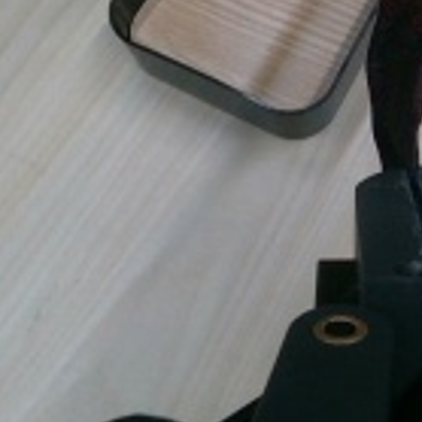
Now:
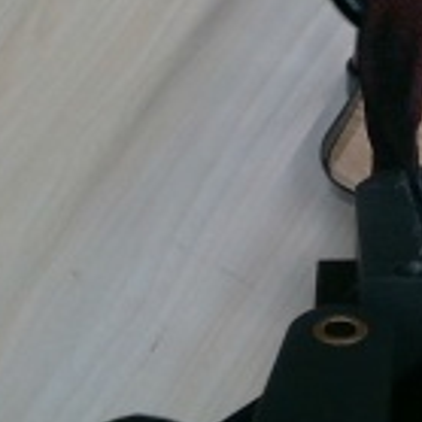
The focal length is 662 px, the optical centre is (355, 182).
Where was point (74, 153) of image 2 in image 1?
out of view
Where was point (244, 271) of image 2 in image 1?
[34, 154]
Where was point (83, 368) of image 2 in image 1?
out of view
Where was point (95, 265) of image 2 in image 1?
out of view
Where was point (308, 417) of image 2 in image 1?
on the gripper
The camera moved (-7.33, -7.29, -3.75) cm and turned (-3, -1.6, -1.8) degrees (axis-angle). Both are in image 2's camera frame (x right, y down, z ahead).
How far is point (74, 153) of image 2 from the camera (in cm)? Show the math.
Match in image 1: out of view, so can't triangulate
Estimated depth: about 33.2 cm
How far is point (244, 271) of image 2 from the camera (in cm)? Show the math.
Match in image 1: (34, 154)
Lens distortion: small
Corrected for the turn = (34, 154) rotated by (3, 1.6, 1.8) degrees = (57, 110)
Disparity in x = 57 - 244 = -187 px
Pixels from centre = 57 - 355 = -298 px
Depth = (focal length * move right - pixels from centre * move ahead) / disparity = (662 * (-7.33) - (-298) * (-3.75)) / (-187) = (-4852.46 - 1117.5) / (-187) = -5969.96 / (-187) = 31.9 cm
